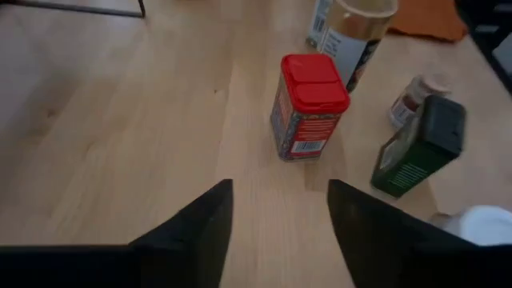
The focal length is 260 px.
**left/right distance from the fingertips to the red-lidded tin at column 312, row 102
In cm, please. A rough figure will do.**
Right 3 centimetres.

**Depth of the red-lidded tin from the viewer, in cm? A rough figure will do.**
Roughly 20 centimetres.

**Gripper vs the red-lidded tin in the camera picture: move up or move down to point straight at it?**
Up.

